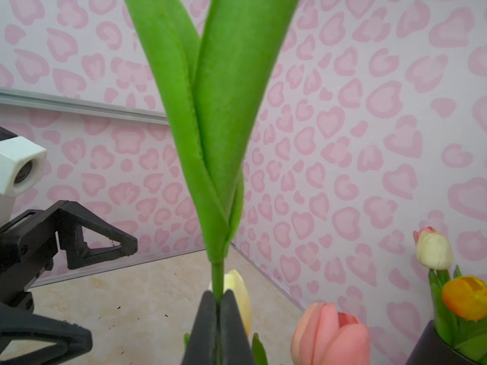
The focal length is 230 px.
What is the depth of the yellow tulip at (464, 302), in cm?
22.5
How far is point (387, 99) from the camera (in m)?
0.49
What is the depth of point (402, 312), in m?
0.46
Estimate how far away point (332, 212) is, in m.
0.58
